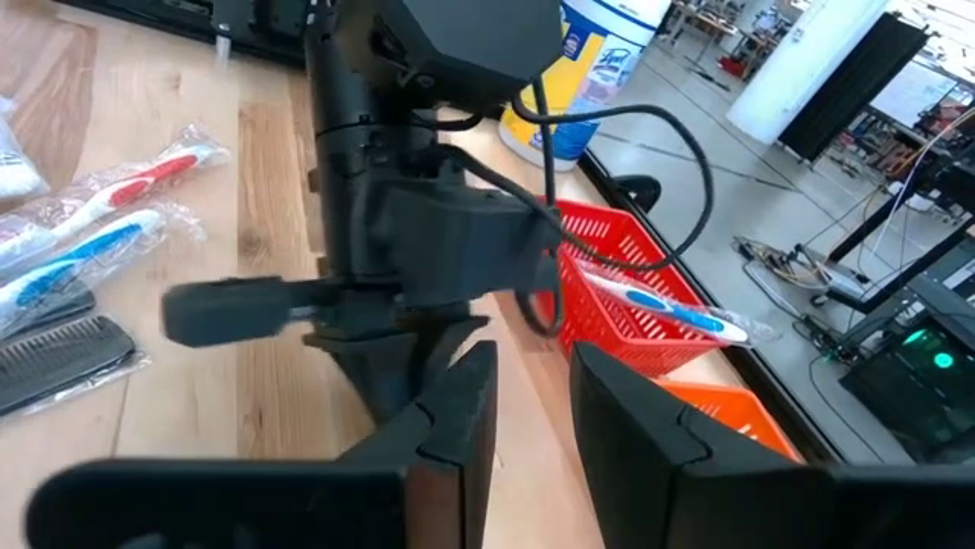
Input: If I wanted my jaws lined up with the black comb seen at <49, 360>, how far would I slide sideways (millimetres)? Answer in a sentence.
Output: I need to move sideways to line up with the black comb seen at <49, 360>, and the move is 198 millimetres left.
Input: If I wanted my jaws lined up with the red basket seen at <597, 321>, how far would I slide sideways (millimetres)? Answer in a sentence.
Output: I need to move sideways to line up with the red basket seen at <597, 321>, and the move is 61 millimetres right.
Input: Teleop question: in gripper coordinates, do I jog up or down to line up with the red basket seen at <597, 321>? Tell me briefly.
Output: It's down.
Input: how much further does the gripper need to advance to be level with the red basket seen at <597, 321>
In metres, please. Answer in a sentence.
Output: The gripper's remaining advance to be level with the red basket seen at <597, 321> is 0.198 metres.
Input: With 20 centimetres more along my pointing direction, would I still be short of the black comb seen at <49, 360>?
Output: No.
